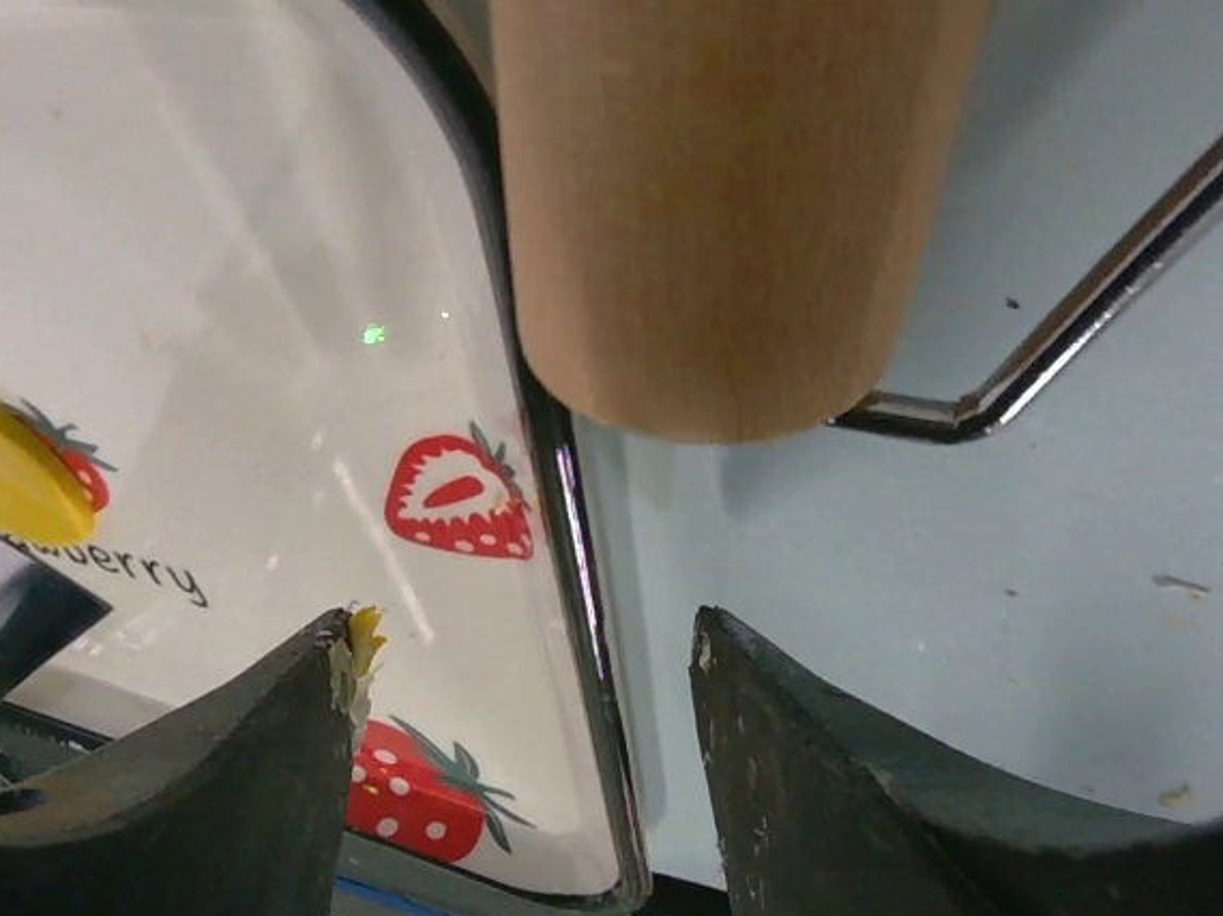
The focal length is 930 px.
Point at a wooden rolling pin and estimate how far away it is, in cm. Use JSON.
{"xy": [732, 127], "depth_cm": 6.8}
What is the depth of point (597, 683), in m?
0.194
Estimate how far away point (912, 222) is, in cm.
7.9
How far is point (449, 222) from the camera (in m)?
0.131
